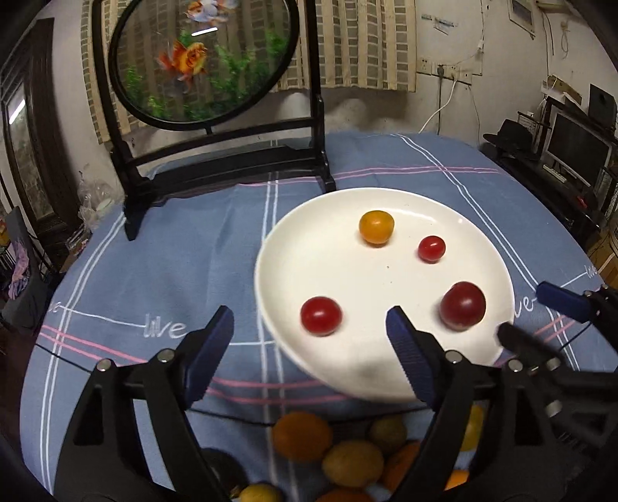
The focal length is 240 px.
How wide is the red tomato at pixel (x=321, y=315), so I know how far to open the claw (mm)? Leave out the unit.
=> 32
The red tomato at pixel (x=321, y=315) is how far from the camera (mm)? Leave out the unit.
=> 169
